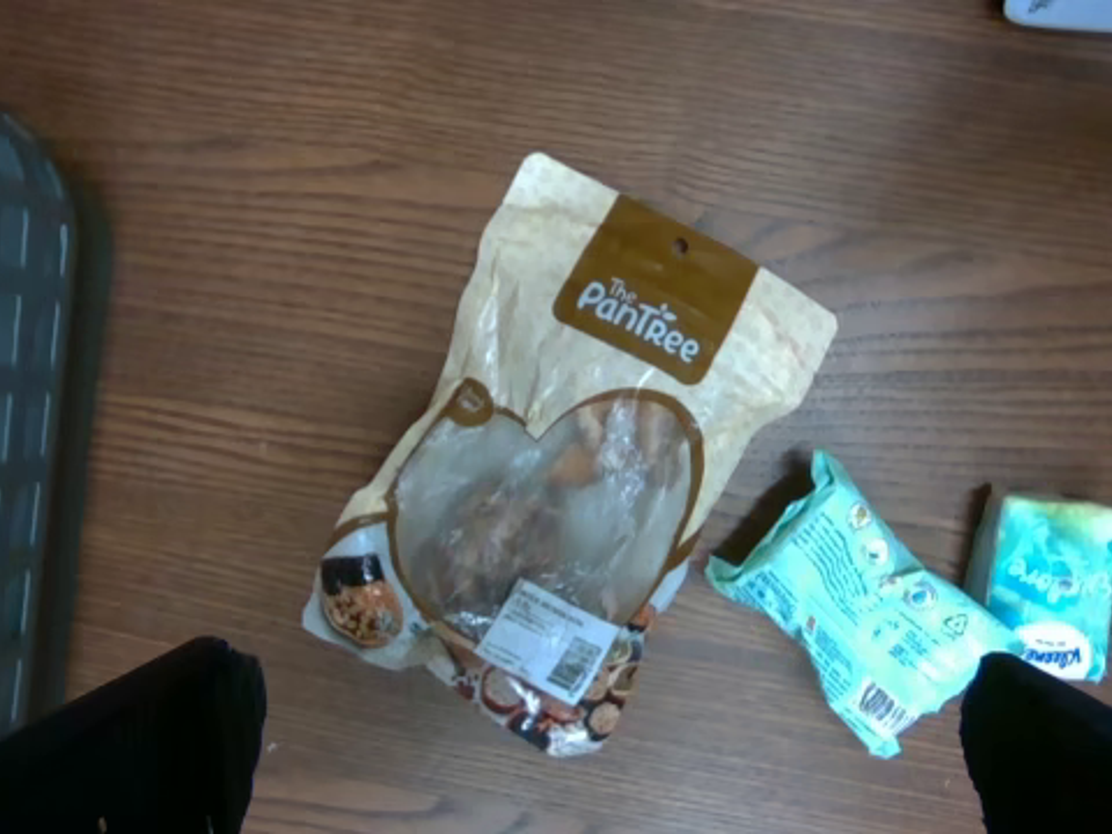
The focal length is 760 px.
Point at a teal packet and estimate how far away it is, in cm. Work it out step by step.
Pixel: (893, 628)
Endpoints: (811, 658), (913, 556)
Size in pixels = √((913 − 811)² + (658 − 556)²) = 144 px
Actual size ≈ 6.0 cm
Depth = focal length × actual size ÷ size in pixels = 760 × 6.0 ÷ 144 = 31.7 cm
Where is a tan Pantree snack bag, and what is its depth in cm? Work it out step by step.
Pixel: (640, 346)
Endpoints: (454, 689), (687, 228)
Size in pixels = √((687 − 454)² + (689 − 228)²) = 517 px
Actual size ≈ 21.8 cm
Depth = focal length × actual size ÷ size in pixels = 760 × 21.8 ÷ 517 = 32.0 cm
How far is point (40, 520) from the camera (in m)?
0.309
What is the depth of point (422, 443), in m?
0.321
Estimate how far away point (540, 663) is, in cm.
30.9
